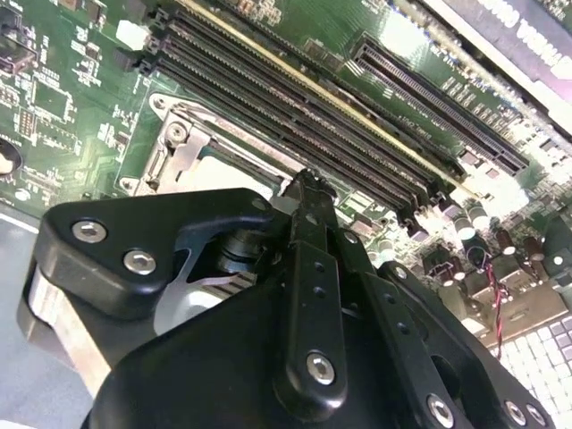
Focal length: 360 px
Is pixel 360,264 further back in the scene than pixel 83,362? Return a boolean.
true

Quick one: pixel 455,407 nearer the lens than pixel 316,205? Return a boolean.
true

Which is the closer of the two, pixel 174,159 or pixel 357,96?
pixel 357,96

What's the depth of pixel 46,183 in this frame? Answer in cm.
19.9

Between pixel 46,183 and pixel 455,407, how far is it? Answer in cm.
22.0

